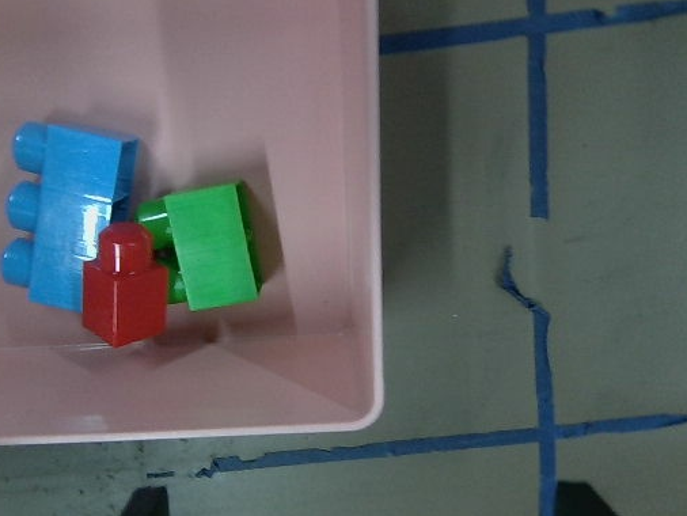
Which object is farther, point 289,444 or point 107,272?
point 289,444

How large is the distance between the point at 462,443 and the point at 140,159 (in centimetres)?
25.6

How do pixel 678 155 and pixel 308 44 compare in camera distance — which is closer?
pixel 308 44

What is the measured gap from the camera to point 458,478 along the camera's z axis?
0.395 metres

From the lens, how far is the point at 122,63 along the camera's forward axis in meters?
0.333

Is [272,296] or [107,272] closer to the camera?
[107,272]

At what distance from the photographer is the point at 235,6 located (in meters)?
0.328

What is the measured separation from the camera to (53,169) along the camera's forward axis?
31.5cm

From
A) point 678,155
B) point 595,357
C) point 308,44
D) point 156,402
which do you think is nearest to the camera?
point 156,402

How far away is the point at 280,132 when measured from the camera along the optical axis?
0.344 metres

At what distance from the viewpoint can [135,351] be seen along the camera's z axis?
0.364 meters

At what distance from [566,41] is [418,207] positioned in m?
0.117

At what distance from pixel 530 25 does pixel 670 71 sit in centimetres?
8.1

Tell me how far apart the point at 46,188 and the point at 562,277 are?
288 millimetres

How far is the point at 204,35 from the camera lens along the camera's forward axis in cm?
33.1

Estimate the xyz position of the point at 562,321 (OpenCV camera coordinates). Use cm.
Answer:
(12.9, 3.7, 37.5)

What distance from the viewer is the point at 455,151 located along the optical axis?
35.2 centimetres

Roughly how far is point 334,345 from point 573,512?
0.228 meters

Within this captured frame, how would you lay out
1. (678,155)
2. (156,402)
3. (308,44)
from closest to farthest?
(156,402) → (308,44) → (678,155)

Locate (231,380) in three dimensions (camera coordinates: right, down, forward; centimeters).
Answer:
(-5.8, 6.4, 32.3)

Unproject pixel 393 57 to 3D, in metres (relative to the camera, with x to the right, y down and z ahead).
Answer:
(0.026, -0.108, 0.340)

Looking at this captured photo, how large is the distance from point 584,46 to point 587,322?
6.12 inches

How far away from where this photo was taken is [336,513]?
0.398 meters
